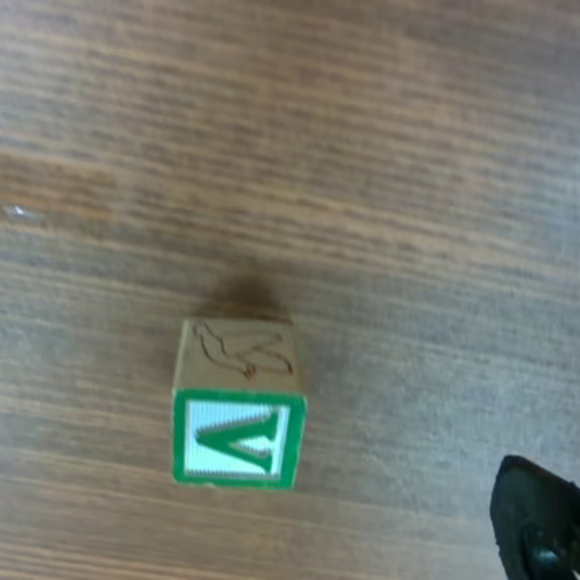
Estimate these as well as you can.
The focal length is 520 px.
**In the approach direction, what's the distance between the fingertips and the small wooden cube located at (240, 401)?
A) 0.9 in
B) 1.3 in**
A) 0.9 in

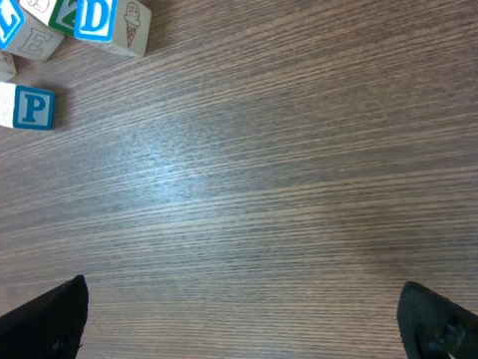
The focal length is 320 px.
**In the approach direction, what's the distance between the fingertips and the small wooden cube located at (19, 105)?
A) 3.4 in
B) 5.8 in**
B) 5.8 in

